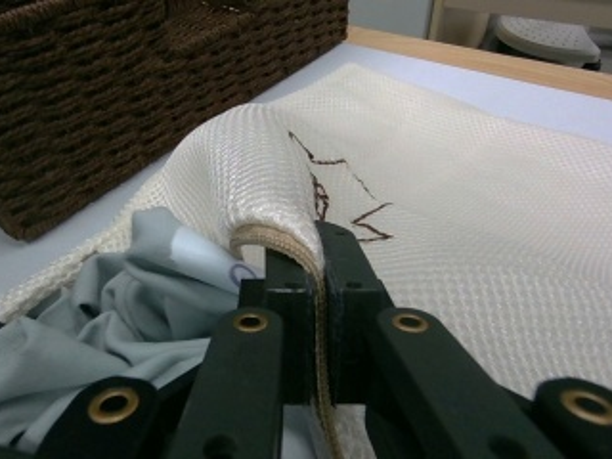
Checking: how far is the grey shirt near column 104, row 326 from my camera right now? Give it in millimetres. No need to be exact. Leave out the unit.
130
Checking: how far is the spot at column 60, row 69 from my camera right now? Give it in millimetres. No need to be exact. Leave out the unit.
223
Checking: how far is the spot at column 417, row 180 from my camera right now? Give it in millimetres. No need to be exact. Leave out the unit.
272
Checking: how far is the spot at column 551, row 119 from my camera right now? Give it in millimetres. No need to be exact. Leave out the unit.
319
Checking: how far is the spot at column 350, row 33 from my camera right now? Give it in millimetres. No need to be exact. Leave out the unit.
458
